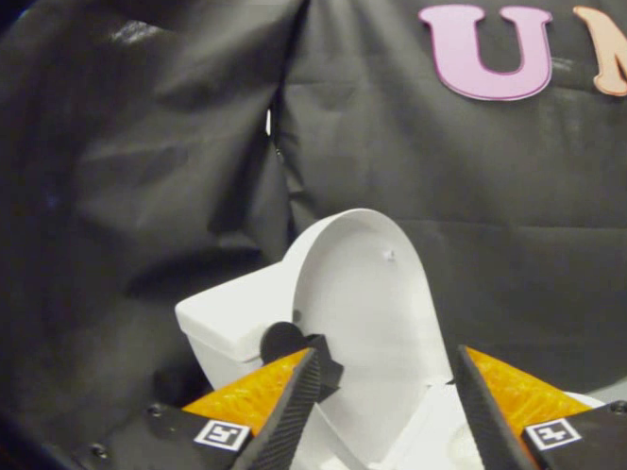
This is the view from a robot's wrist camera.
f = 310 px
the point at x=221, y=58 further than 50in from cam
Nope
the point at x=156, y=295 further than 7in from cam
Yep
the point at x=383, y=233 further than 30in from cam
Nope
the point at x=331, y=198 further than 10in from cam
Yep
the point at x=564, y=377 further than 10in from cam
Yep
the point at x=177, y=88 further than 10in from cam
Yep
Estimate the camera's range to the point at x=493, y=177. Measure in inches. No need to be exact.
22
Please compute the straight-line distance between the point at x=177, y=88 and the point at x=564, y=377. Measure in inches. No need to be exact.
48
